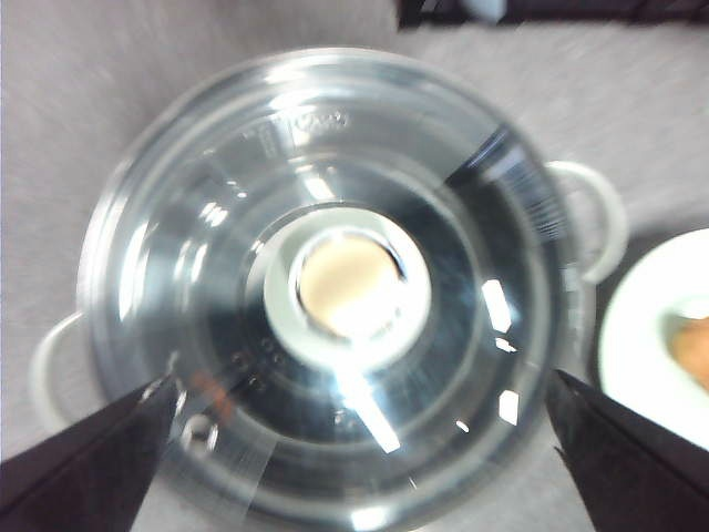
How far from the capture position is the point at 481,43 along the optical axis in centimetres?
40.8

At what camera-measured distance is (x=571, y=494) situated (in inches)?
15.07

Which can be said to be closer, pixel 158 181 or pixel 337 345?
pixel 337 345

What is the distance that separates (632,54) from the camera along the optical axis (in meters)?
0.415

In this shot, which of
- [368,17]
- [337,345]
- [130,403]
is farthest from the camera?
[368,17]

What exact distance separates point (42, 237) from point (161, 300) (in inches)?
6.64

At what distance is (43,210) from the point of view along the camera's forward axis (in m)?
0.378

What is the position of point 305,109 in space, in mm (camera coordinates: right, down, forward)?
(-33, -82, 265)

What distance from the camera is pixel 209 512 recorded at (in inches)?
9.05

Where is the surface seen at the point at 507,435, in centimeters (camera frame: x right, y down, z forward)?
(7.0, 8.6, 25.4)

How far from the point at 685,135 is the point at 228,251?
372 mm

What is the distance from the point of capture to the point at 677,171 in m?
0.410

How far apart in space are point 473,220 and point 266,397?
0.175 metres

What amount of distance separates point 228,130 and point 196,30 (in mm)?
185

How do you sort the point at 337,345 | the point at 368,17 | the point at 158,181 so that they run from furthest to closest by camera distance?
the point at 368,17 > the point at 158,181 > the point at 337,345

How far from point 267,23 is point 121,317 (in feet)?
0.861

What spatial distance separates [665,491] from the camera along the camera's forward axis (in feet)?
0.253

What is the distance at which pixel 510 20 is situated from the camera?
0.403 m

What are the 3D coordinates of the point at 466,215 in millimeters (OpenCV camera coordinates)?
(64, -32, 328)

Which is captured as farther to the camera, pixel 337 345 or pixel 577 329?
pixel 577 329

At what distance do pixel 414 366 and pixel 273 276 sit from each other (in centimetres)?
17.2

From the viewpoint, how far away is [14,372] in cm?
36.8
